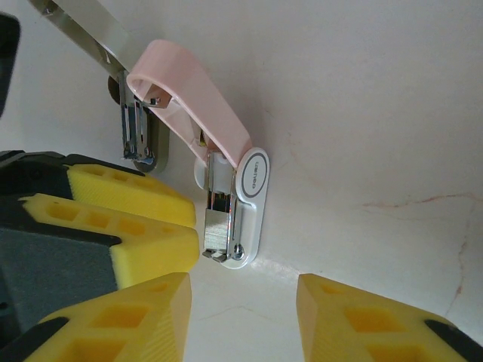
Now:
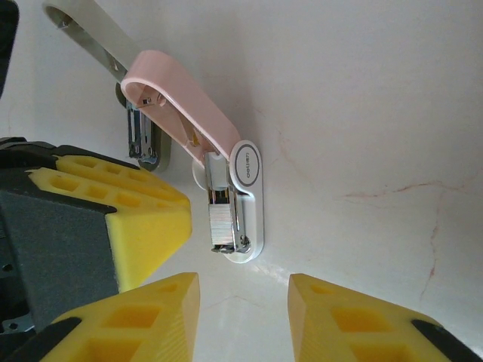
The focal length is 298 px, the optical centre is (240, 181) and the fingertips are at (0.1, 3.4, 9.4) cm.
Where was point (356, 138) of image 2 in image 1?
[376, 144]
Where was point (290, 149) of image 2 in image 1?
[301, 154]
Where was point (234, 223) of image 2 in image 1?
[231, 231]
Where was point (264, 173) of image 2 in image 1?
[270, 179]
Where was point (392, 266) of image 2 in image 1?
[413, 282]
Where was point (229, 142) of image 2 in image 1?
[240, 150]
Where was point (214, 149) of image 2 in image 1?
[219, 154]
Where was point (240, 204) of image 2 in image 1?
[240, 211]
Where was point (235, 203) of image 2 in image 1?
[235, 210]
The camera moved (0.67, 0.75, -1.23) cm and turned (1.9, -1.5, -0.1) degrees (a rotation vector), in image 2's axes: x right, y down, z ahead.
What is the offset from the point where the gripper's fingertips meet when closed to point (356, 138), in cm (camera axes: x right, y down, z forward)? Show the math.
In image 1: (376, 144)
Lens distortion: small
Corrected for the turn = (376, 144) rotated by (-1.9, 1.5, 0.1) degrees = (385, 154)
Disparity in x = 385 - 356 = 29 px
Pixels from centre = 385 - 240 = 145 px
Depth = (focal length * move right - pixels from centre * move ahead) / disparity = (298 * 0.67 - 145 * (-1.23)) / 29 = (199.66 - (-178.35)) / 29 = 378.01 / 29 = 13.0 cm
Right of the camera = (x - centre x) * depth / focal length = (356 - 240) * 13.0 / 298 = 5.1 cm
Down from the camera = (y - centre y) * depth / focal length = (138 - 181) * 13.0 / 298 = -1.9 cm
Offset = (right, down, depth) - fingertips = (5.1, -1.9, 13.0) - (0.1, 3.4, 9.4) = (5.0, -5.3, 3.6) cm
Would the fingertips close on that exact spot? no
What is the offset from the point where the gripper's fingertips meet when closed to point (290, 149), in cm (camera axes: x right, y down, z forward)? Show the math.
In image 1: (301, 154)
Lens distortion: small
Corrected for the turn = (301, 154) rotated by (-1.9, 1.5, 0.1) degrees = (309, 164)
Disparity in x = 309 - 290 = 19 px
Pixels from centre = 309 - 240 = 69 px
Depth = (focal length * move right - pixels from centre * move ahead) / disparity = (298 * 0.67 - 69 * (-1.23)) / 19 = (199.66 - (-84.87)) / 19 = 284.53 / 19 = 15.0 cm
Right of the camera = (x - centre x) * depth / focal length = (290 - 240) * 15.0 / 298 = 2.5 cm
Down from the camera = (y - centre y) * depth / focal length = (149 - 181) * 15.0 / 298 = -1.6 cm
Offset = (right, down, depth) - fingertips = (2.5, -1.6, 15.0) - (0.1, 3.4, 9.4) = (2.4, -5.0, 5.6) cm
Would the fingertips close on that exact spot? no
